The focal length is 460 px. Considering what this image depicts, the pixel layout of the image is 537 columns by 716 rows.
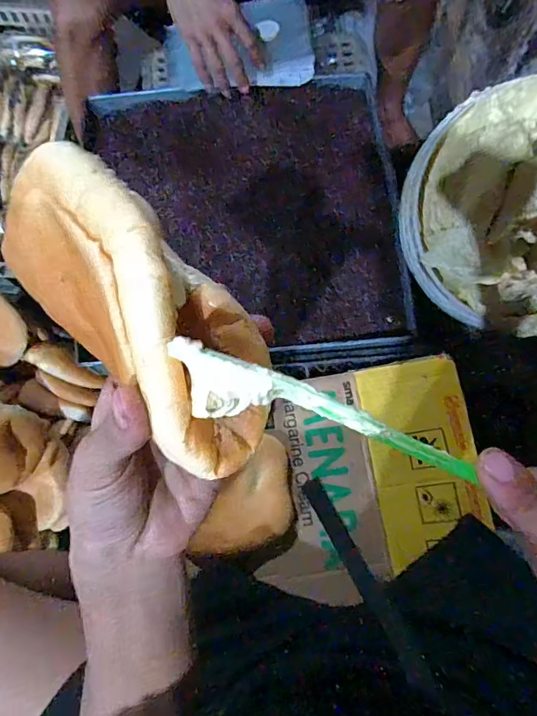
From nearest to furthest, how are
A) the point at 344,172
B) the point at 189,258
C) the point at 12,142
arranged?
the point at 189,258 → the point at 344,172 → the point at 12,142

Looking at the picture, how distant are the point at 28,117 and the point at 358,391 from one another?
1.000 m

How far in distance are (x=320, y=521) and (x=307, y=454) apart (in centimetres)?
8.3

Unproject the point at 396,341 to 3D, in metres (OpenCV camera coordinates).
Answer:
(0.182, -0.023, 0.657)

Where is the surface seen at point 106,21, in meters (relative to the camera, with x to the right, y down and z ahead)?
(-0.260, -0.541, 0.740)

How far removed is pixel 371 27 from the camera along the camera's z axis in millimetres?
918

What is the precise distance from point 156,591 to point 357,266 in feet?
1.798

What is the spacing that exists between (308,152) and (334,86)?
0.499 feet

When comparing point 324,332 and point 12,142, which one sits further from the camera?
point 12,142

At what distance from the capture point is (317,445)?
1.967 ft

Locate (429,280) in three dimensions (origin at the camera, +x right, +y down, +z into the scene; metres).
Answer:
(0.220, -0.106, 0.628)

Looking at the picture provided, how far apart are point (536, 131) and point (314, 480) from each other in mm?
485

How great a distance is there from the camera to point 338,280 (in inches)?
26.46

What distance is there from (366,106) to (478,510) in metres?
0.651

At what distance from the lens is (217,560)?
0.535m

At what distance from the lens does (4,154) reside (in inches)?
40.18

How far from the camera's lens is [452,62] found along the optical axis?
932 mm

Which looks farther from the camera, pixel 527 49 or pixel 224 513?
pixel 527 49

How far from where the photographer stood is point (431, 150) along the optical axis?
1.997 ft

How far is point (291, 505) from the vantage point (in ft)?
1.911

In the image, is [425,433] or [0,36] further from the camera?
[0,36]

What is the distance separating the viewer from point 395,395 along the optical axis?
60.1 centimetres

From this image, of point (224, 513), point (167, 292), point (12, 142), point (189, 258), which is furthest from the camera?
point (12, 142)
